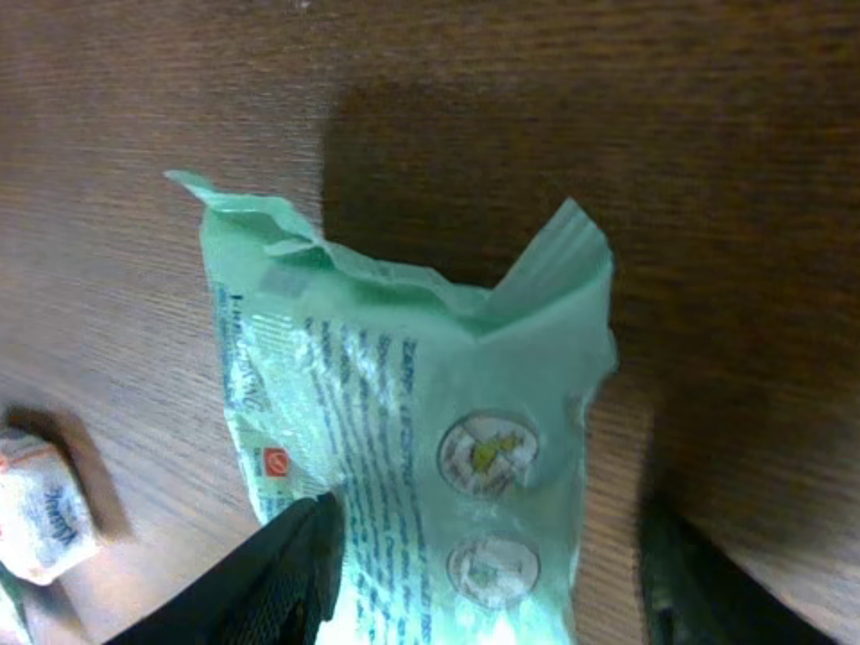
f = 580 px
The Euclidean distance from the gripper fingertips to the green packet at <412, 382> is thirty-one millimetres.
